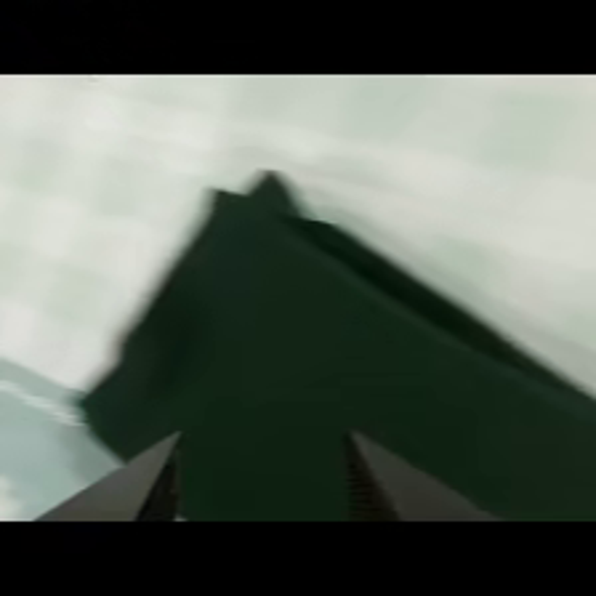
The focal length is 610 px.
The point at (33, 246) is how far from the camera? No need to be exact.
45 centimeters
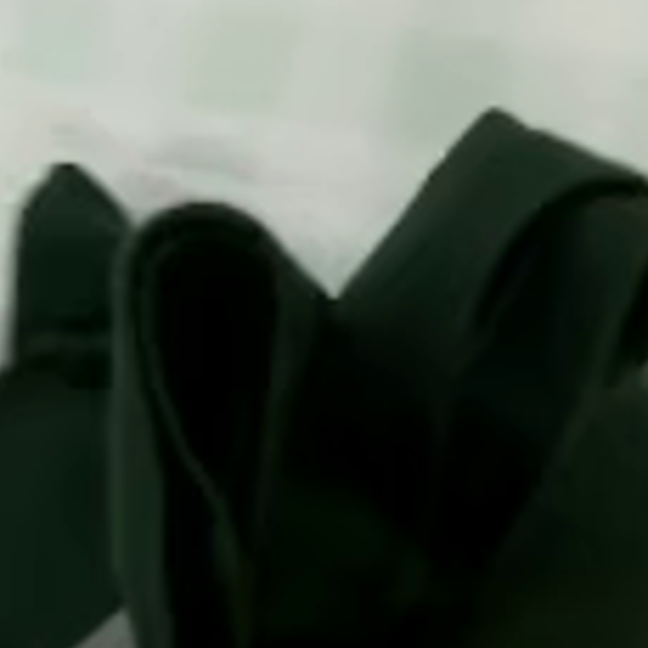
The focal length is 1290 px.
The point at (481, 121) is how far from the camera? No need to be exact.
44 centimeters
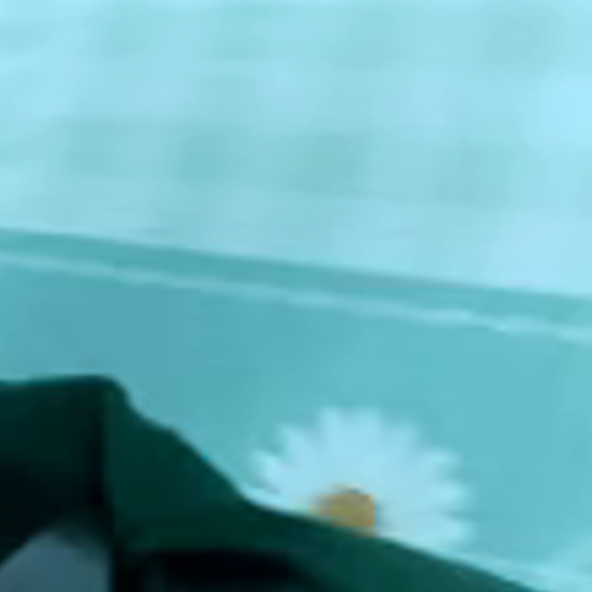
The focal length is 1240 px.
The point at (46, 181) is how far from the camera? No need to be exact.
73 centimeters
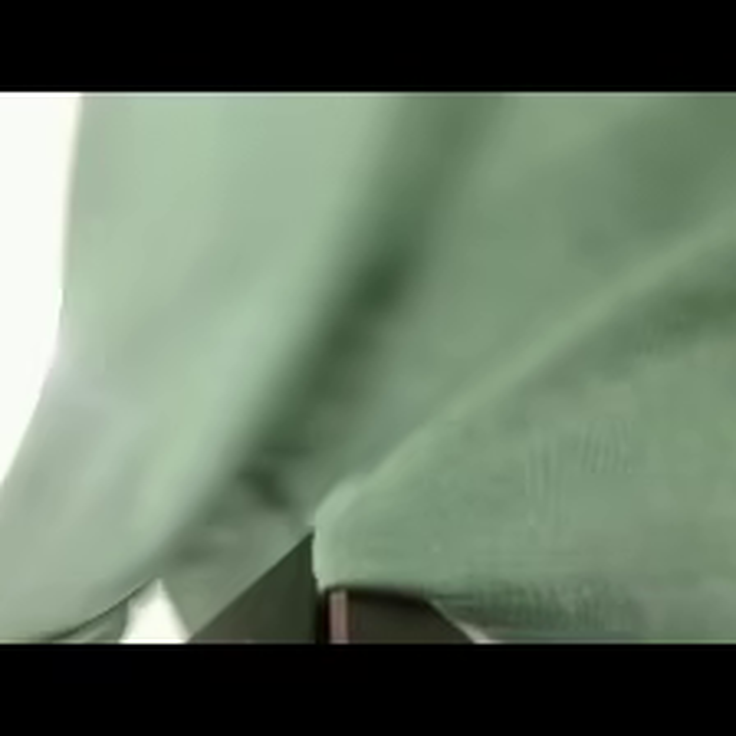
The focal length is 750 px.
The point at (294, 619) is how far from the camera? No need to be exact.
14 centimeters
